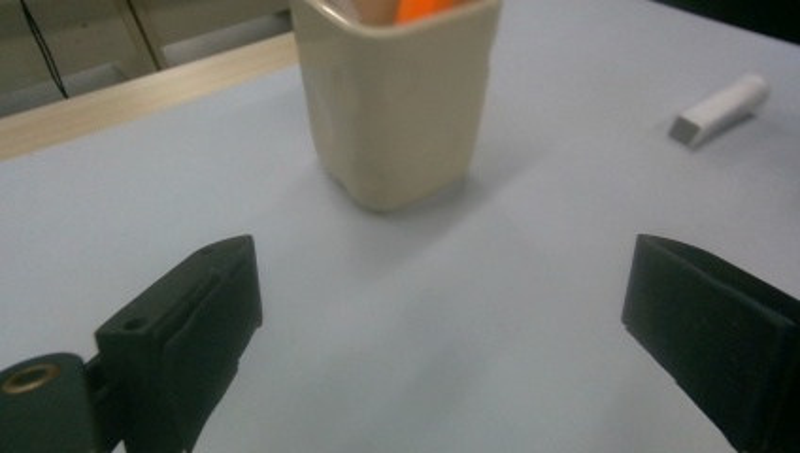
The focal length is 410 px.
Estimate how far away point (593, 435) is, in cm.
16.1
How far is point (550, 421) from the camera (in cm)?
16.3
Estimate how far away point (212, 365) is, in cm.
7.1
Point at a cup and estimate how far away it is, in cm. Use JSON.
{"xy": [395, 100], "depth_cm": 17.5}
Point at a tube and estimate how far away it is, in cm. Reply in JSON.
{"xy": [721, 110], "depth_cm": 28.3}
